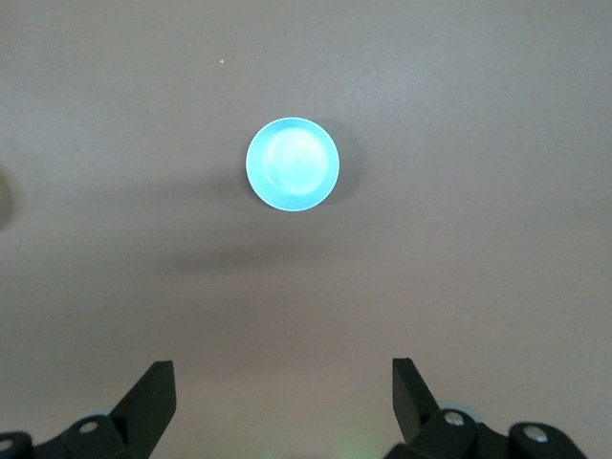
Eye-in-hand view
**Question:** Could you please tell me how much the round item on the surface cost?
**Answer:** I'm sorry, but I can't tell its price from the photo.

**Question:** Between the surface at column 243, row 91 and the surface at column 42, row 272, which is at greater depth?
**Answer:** The surface at column 42, row 272.

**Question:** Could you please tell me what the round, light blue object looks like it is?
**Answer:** It looks like a small bowl or shallow dish seen from above.

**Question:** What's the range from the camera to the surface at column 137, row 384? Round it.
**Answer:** 13 cm.

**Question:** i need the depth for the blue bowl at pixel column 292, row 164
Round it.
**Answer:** 52 cm.

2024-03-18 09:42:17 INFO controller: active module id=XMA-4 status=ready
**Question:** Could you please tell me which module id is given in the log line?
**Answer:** The module id given in the log line is XMA-4.

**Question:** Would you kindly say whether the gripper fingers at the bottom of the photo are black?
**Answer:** Yes, they are.

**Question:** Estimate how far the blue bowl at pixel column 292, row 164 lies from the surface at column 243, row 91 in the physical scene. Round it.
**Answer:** 12 cm.

